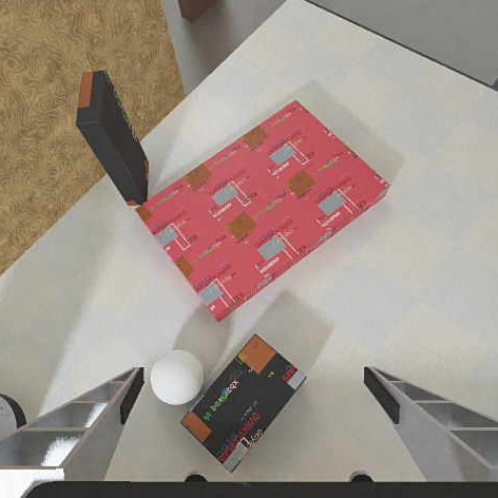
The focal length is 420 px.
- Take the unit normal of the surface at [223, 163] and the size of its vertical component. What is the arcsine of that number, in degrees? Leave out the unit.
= 90
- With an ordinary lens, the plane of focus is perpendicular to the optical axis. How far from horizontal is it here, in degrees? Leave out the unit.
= 23
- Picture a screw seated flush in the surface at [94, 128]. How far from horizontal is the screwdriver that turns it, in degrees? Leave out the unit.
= 1
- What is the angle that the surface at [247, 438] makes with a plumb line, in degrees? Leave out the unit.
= 90
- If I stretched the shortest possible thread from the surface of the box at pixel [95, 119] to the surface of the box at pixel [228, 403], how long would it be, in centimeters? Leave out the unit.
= 16.4
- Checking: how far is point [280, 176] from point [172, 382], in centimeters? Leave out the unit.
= 19.5
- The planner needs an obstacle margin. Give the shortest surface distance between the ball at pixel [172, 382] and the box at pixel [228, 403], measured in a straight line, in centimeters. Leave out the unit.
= 0.5
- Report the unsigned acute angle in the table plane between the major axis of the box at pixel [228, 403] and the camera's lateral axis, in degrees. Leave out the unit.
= 50
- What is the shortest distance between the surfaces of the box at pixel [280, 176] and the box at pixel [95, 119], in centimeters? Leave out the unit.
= 1.0
